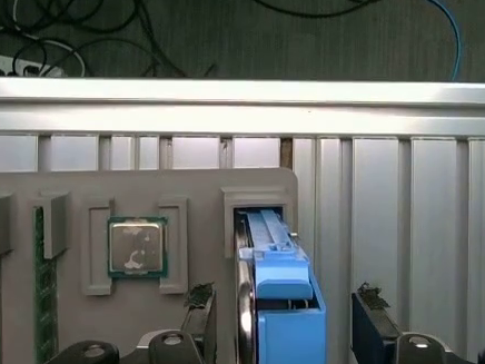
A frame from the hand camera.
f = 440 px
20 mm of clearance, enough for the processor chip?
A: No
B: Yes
A: No

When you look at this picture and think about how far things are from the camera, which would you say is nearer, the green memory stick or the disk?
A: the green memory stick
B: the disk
B: the disk

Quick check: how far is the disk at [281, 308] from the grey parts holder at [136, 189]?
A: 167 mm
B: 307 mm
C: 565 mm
A: 167 mm

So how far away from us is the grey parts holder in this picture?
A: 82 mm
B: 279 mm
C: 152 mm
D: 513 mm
B: 279 mm

